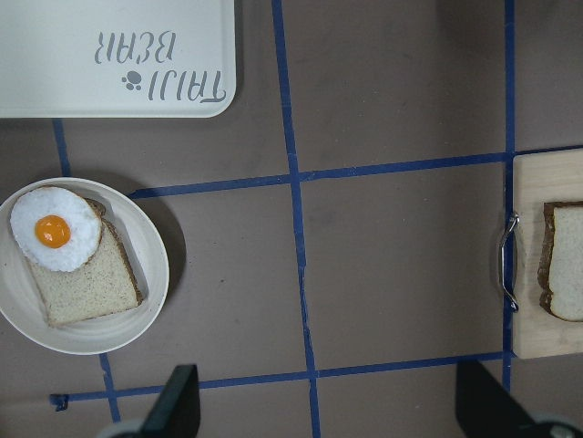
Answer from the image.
[request] left or right of the gripper, the bread at (561,257)? Format: JSON
[reply] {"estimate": "right"}
[request] How far in front of the end effector tip, along its axis, is the bread at (561,257) in millimeters? No need to be exact. Format: JSON
[reply] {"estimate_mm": 298}
